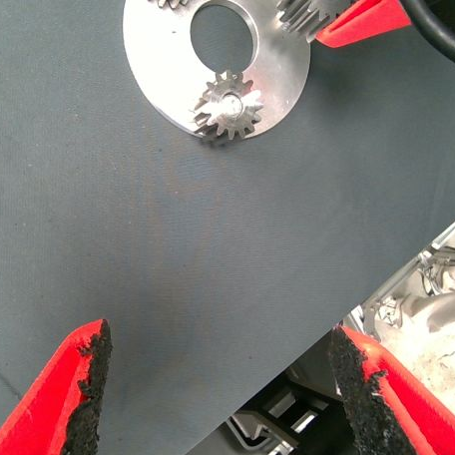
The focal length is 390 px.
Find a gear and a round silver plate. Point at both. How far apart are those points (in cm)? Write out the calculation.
Gear: at (228, 105), depth ≈ 24.5 cm
Round silver plate: at (169, 70), depth ≈ 25.1 cm
Offset across the image ≈ 4.6 cm
Depth offset = 25.1 - 24.5 = 0.6 cm
Total distance = √(offset across the image² + depth offset²) = √(4.6² + 0.6²) = 4.6 cm
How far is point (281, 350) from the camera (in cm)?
30.1
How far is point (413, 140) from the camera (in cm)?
33.1
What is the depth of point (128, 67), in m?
0.248
